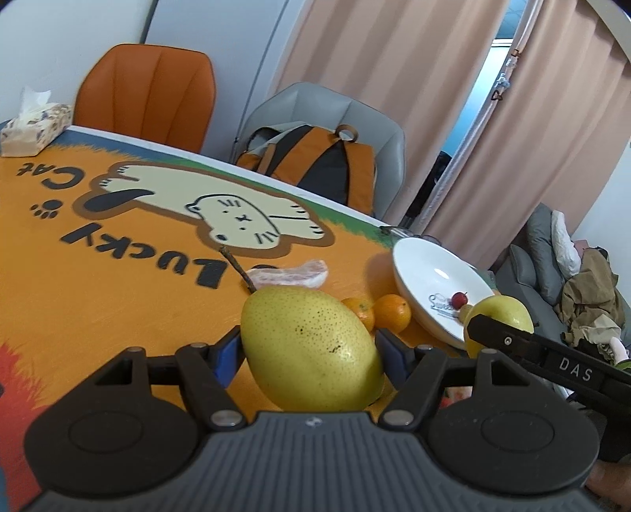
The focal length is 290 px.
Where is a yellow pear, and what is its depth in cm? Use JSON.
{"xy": [311, 346], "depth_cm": 11.2}
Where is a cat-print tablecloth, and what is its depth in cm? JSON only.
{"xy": [99, 283], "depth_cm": 20.3}
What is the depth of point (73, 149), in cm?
32.9
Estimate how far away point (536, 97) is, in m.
1.113
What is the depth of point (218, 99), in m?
0.882
